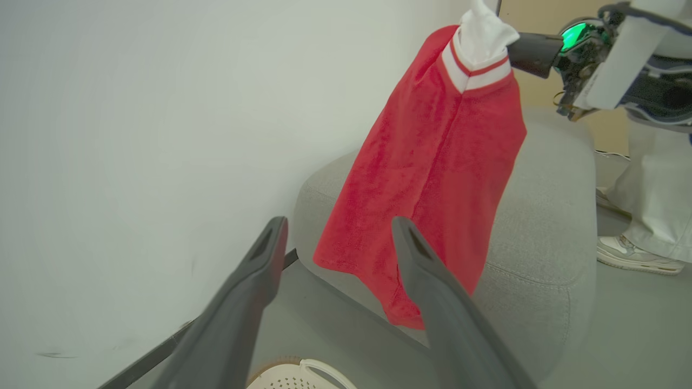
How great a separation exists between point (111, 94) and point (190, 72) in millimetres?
116

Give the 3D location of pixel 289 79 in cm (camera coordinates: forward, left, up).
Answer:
(56.4, 12.3, 23.3)

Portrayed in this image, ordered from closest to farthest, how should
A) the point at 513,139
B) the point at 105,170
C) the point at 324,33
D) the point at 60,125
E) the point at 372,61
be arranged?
1. the point at 513,139
2. the point at 60,125
3. the point at 105,170
4. the point at 324,33
5. the point at 372,61

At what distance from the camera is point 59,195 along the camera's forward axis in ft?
1.116

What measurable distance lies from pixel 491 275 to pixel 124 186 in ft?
1.838

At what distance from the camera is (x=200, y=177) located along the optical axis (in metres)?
0.491

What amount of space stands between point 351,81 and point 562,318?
656 mm

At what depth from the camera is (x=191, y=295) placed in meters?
0.555

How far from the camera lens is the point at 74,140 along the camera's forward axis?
334 millimetres

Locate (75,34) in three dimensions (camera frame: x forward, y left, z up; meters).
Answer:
(0.300, 0.336, 0.190)

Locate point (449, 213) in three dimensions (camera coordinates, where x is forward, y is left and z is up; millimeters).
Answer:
(217, -84, -22)

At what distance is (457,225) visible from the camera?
0.710 ft

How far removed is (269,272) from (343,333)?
613 millimetres

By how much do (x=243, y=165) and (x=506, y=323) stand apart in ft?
1.733

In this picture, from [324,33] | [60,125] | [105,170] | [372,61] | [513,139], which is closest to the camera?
[513,139]

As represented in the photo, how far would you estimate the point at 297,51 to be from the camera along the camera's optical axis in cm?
55.5

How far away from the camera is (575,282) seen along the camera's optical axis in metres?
0.332

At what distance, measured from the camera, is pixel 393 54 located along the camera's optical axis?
0.822 metres

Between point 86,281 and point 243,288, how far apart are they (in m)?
0.519

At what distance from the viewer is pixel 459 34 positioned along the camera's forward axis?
0.642 ft

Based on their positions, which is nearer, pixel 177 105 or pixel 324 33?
pixel 177 105

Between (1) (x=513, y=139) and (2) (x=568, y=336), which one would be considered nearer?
(1) (x=513, y=139)

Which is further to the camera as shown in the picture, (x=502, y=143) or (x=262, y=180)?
(x=262, y=180)
